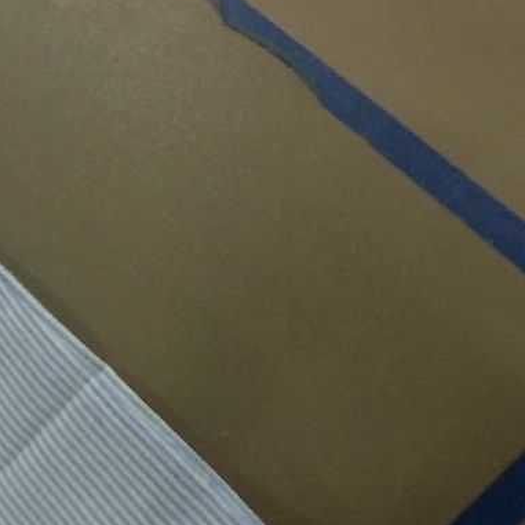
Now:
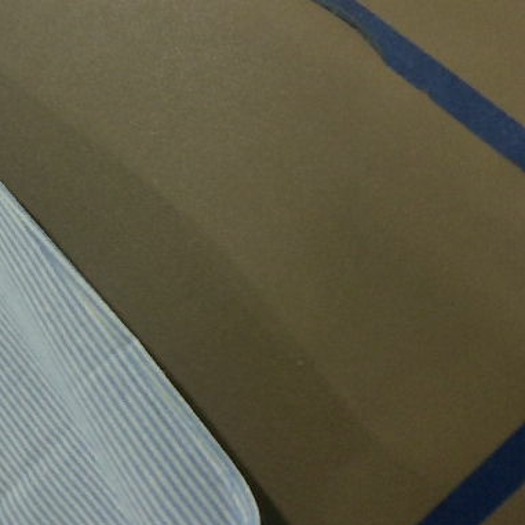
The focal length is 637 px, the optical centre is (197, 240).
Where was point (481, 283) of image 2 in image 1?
[422, 347]
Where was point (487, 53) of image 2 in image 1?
[429, 96]
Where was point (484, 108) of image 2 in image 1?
[426, 155]
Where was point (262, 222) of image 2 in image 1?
[189, 275]
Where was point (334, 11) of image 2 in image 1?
[270, 49]
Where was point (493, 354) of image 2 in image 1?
[436, 428]
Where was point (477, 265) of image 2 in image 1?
[418, 327]
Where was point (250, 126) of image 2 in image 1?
[179, 169]
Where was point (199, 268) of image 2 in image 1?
[120, 324]
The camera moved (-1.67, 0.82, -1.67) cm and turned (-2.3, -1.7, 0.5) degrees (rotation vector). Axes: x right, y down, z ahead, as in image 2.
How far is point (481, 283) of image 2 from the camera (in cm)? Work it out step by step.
Same point in image 1: (422, 347)
Lens distortion: small
Corrected for the turn = (422, 347) rotated by (2.3, 1.7, -0.5) degrees = (443, 320)
Parallax in x = 443 − 481 = -38 px
Pixels from centre = 443 − 197 = 246 px
Depth = (focal length × move right − pixels from centre × move ahead) / parallax = (637 × (-1.67) − 246 × (-1.67)) / (-38) = (-1063.79 − (-410.82)) / (-38) = -652.97 / (-38) = 17.2 cm
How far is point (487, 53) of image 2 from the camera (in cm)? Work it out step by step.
Same point in image 1: (429, 96)
Lens distortion: small
Corrected for the turn = (429, 96) rotated by (2.3, 1.7, -0.5) degrees = (452, 65)
Parallax in x = 452 − 487 = -35 px
Pixels from centre = 452 − 197 = 255 px
Depth = (focal length × move right − pixels from centre × move ahead) / parallax = (637 × (-1.67) − 255 × (-1.67)) / (-35) = (-1063.79 − (-425.85)) / (-35) = -637.94 / (-35) = 18.2 cm
